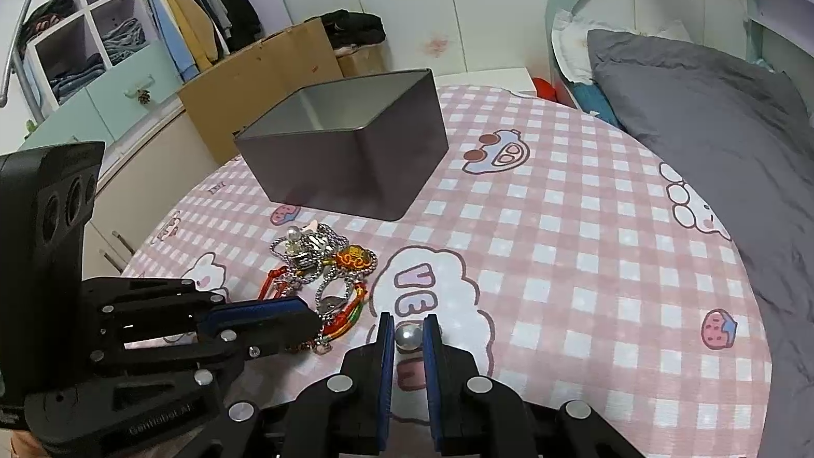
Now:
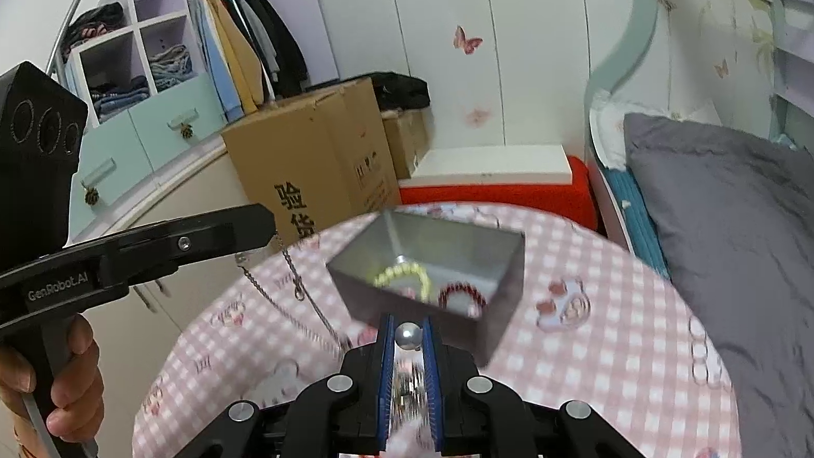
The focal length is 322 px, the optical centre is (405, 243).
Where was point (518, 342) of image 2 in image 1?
[440, 188]
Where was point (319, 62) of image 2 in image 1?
[271, 14]
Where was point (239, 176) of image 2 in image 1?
[198, 131]
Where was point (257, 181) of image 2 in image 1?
[216, 133]
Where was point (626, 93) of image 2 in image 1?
[588, 13]
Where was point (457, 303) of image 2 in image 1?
hidden
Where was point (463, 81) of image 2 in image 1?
[418, 13]
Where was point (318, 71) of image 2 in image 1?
[271, 22]
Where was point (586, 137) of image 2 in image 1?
[550, 59]
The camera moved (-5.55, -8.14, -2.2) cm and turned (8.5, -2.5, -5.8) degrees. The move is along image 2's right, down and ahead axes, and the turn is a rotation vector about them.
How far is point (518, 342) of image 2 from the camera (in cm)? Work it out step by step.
In image 1: (440, 188)
Lens distortion: too large to triangulate
Depth ≈ 23.9 cm
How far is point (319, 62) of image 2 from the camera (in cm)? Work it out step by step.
In image 1: (271, 14)
Lens distortion: too large to triangulate
Depth ≈ 128.2 cm
